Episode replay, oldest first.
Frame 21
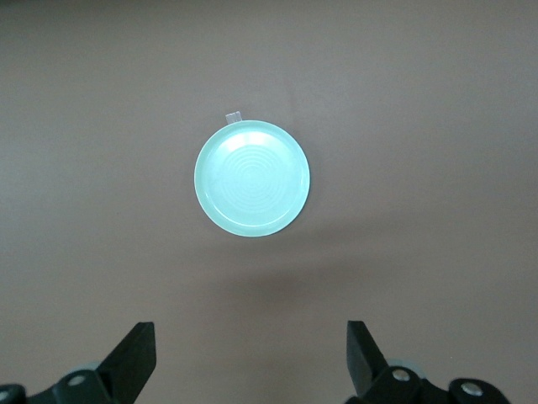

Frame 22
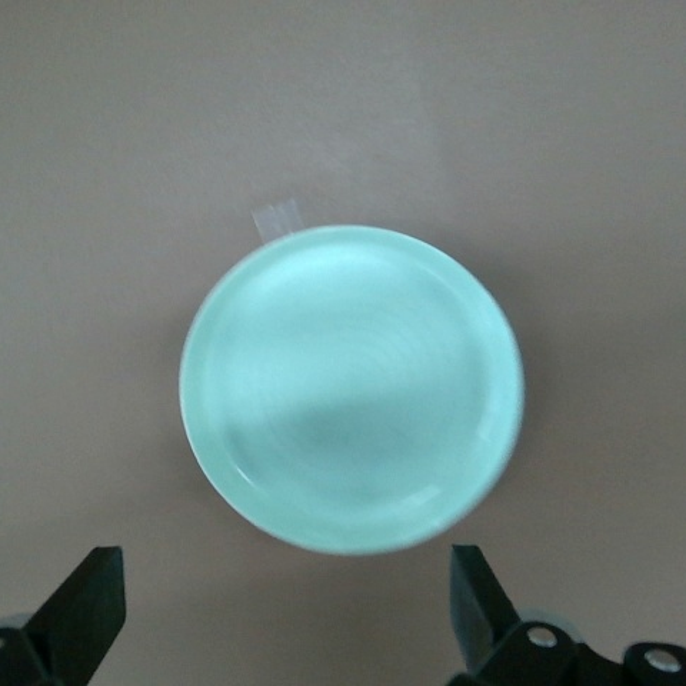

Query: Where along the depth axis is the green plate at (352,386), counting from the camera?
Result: ~12.4 inches
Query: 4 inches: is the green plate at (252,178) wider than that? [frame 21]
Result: Yes
